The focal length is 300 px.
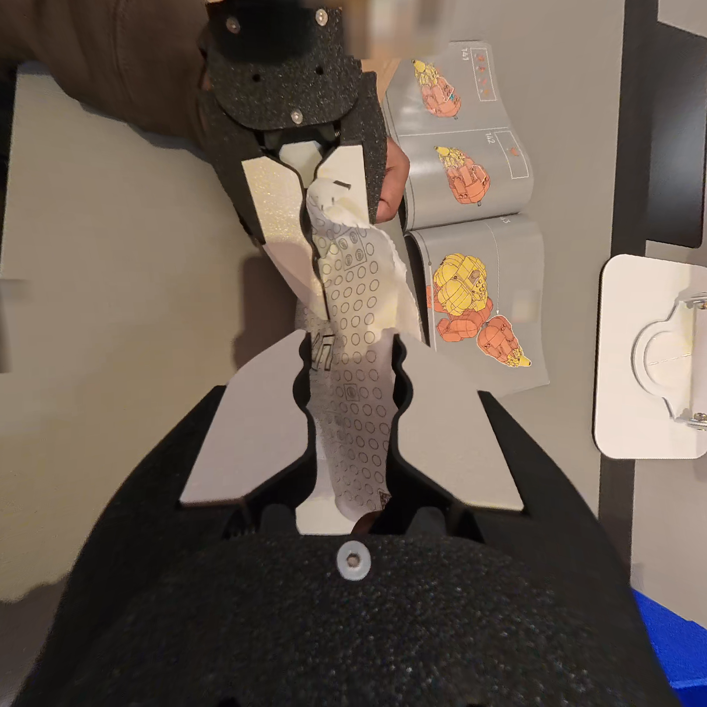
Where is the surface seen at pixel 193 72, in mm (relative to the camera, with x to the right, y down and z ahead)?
(-99, -174, 184)

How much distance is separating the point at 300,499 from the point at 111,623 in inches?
1.53

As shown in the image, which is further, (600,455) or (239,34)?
(600,455)

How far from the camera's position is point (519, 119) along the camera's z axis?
312mm

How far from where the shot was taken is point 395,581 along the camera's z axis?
0.156 ft

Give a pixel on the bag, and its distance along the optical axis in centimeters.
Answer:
[355,413], 15.5 centimeters

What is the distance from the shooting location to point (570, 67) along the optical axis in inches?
12.75

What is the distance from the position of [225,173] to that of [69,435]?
0.791 feet

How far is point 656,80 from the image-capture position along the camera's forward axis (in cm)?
34.5

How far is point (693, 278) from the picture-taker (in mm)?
349

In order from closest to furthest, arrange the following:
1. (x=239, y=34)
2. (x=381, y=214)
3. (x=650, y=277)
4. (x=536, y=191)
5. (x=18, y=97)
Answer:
(x=239, y=34) < (x=381, y=214) < (x=18, y=97) < (x=536, y=191) < (x=650, y=277)

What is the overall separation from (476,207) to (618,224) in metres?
0.192

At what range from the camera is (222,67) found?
0.137m

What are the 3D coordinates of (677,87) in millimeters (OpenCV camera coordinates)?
(383, -314, 350)

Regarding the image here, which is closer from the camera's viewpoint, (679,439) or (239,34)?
(239,34)

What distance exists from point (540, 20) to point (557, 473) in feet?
1.580

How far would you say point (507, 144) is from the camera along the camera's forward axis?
284 mm

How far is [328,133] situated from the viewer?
0.155 meters
